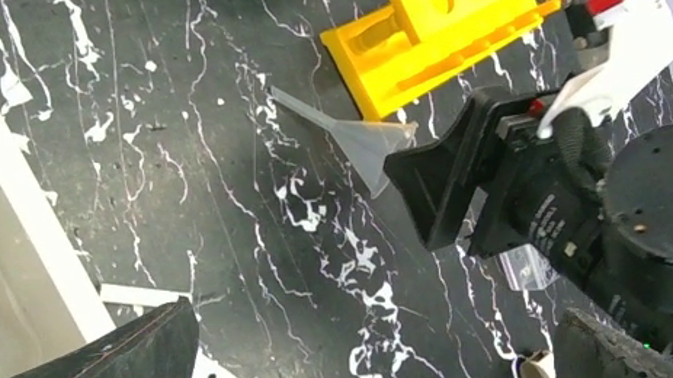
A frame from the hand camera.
Question: is the yellow peg rack at (461, 10) right of your jaws?
Answer: yes

Question: Does a 13cm forward stroke of the gripper carry the fingertips past the yellow peg rack at (461, 10)?
Answer: no

